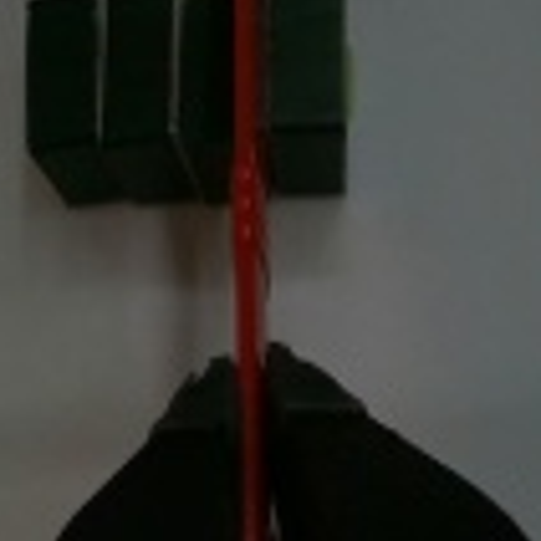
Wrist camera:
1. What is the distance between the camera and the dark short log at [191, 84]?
about 209 mm
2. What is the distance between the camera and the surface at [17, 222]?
about 246 mm
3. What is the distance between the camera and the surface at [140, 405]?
about 226 mm
